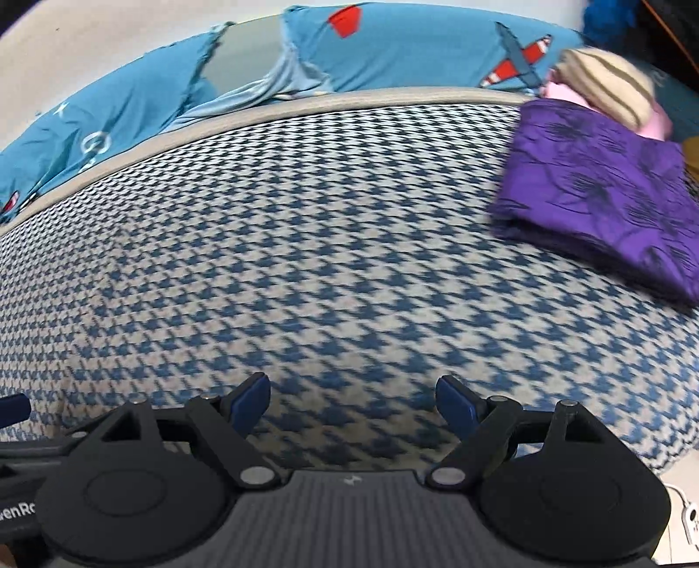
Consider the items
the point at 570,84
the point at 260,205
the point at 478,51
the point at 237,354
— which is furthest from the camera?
the point at 478,51

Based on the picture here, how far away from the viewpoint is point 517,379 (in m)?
0.17

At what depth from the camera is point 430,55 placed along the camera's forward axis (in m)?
0.40

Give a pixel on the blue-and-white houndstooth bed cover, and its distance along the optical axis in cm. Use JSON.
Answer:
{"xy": [306, 245], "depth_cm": 26.0}

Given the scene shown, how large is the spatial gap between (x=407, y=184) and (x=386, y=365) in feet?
0.62

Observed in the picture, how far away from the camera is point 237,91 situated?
0.40m

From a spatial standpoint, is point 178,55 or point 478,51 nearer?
point 178,55

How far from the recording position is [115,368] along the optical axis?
8.04 inches

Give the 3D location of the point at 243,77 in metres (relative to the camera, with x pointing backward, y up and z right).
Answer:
(-0.396, 0.349, -0.167)

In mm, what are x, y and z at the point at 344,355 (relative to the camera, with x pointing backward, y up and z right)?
(-196, -32, -4)

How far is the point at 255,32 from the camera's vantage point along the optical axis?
35.5 cm

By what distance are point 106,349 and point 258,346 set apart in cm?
14.8

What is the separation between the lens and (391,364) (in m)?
0.19

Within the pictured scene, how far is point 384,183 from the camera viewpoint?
0.30 meters

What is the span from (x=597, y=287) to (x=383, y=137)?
285mm

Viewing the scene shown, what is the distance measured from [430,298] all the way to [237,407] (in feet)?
0.50

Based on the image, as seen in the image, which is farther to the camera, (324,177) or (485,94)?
(485,94)

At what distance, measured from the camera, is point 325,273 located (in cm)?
24.0
